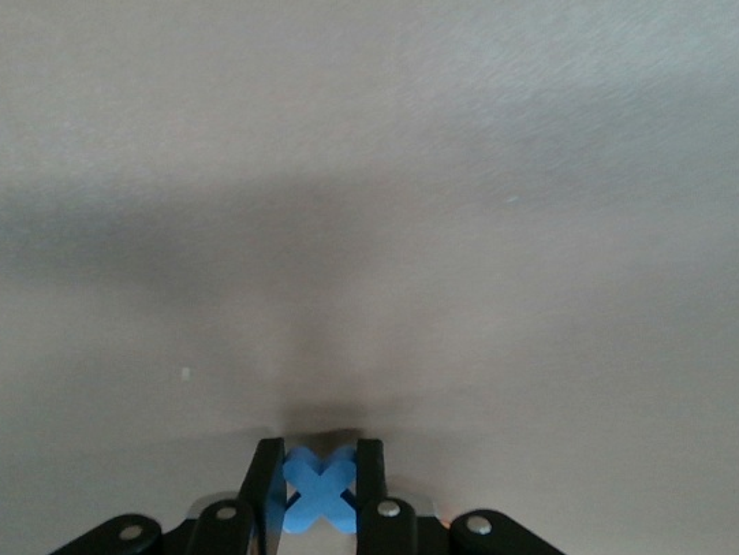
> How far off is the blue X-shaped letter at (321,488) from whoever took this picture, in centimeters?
15.3 cm
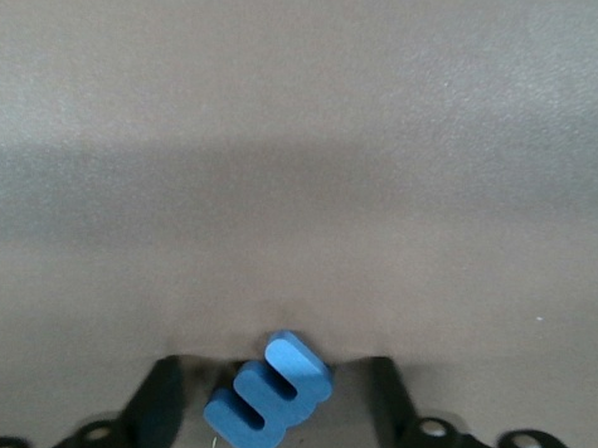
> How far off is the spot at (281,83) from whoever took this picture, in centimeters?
14.0 cm
